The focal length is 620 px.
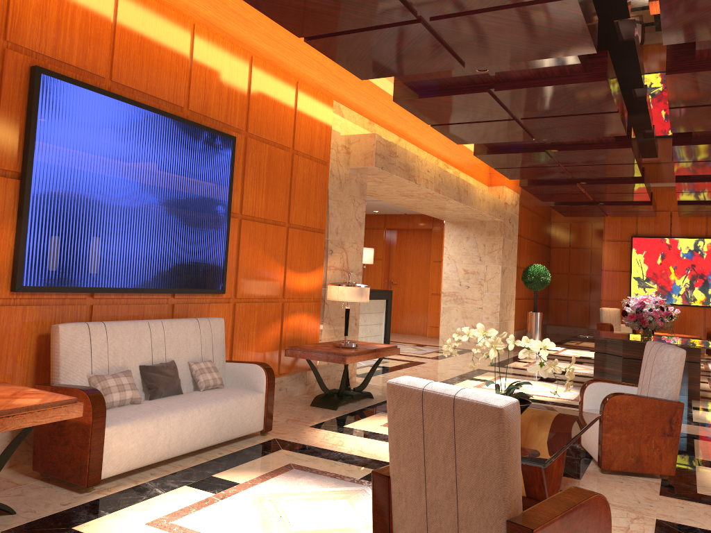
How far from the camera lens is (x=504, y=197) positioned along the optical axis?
13.1m

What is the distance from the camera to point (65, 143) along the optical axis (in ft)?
13.6

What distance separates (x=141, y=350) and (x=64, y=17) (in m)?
2.36

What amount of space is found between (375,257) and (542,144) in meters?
7.68

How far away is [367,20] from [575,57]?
199 centimetres

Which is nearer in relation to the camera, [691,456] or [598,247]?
[691,456]

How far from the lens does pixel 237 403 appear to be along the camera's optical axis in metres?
4.72

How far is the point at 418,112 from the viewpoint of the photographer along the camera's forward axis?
23.2 feet

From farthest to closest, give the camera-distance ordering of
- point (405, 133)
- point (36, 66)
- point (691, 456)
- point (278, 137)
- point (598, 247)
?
point (598, 247)
point (405, 133)
point (278, 137)
point (691, 456)
point (36, 66)

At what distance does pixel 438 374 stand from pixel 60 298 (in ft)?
19.9

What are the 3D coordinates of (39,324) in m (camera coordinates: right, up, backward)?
(-2.09, -0.54, -4.06)

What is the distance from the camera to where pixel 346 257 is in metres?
7.79

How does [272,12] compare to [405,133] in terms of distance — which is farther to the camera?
[405,133]

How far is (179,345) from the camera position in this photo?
4.77 m

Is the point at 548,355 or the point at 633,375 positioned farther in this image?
the point at 548,355

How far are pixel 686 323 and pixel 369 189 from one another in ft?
34.1

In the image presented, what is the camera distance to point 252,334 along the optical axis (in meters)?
6.06

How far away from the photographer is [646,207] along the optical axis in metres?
13.7

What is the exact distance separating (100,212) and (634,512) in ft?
13.3

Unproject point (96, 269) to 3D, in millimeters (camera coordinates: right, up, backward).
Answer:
(-1842, -198, -4382)

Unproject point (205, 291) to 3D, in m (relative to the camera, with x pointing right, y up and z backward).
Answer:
(-1.31, -0.44, -5.37)

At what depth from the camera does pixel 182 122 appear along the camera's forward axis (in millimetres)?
5082

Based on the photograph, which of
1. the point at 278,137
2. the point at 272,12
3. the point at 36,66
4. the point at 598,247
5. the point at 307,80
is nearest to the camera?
the point at 36,66
